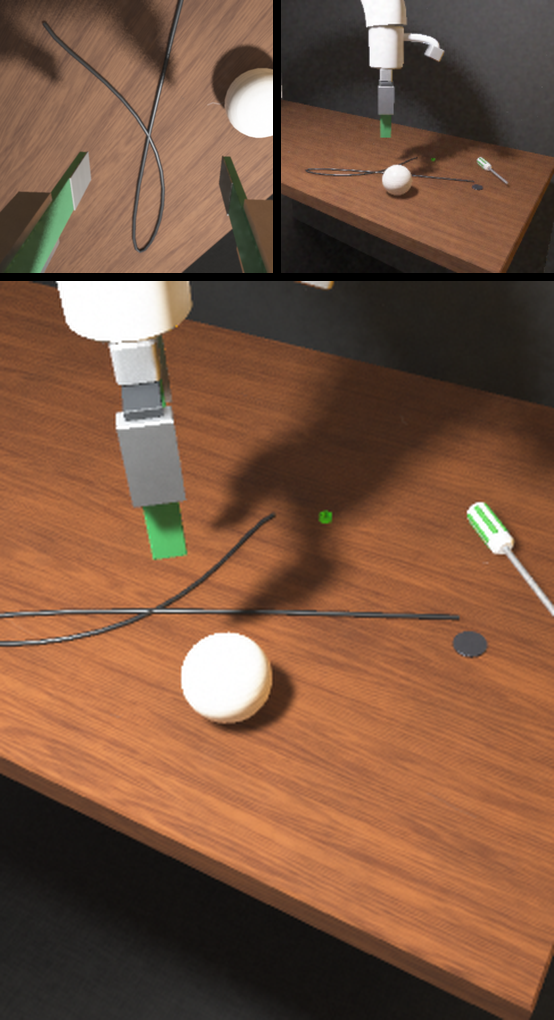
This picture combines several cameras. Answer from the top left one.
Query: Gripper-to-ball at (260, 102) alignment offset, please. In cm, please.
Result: right by 7.8 cm / up by 3.0 cm
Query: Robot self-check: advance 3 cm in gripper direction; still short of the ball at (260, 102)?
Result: yep
